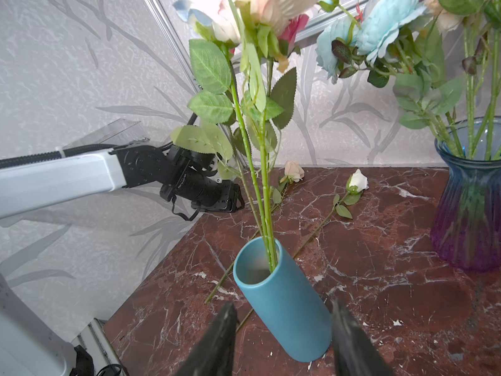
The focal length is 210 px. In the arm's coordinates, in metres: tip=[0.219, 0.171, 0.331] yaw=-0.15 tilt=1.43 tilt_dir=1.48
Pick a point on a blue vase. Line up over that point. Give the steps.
Blue vase: at (287, 318)
Spot straight below the gripper: below the image
Gap right in the image ~ -0.065 m
Gap up in the image ~ 0.088 m
Image right, in the arm's axes = (cos(yaw), sin(yaw)) = (cos(-0.15), sin(-0.15)) = (0.989, -0.149)
Image up, in the arm's axes = (-sin(yaw), cos(yaw)) = (0.149, 0.989)
Move = gap right * image right + gap up * image up = -0.065 * (0.989, -0.149) + 0.088 * (0.149, 0.989) = (-0.051, 0.097) m
New position = tip + move = (0.219, 0.171) + (-0.051, 0.097) = (0.168, 0.268) m
Length of the move = sqrt((-0.051)**2 + 0.097**2) = 0.110 m
Already lined up (within 0.02 m)? 0.110 >= 0.02, so no
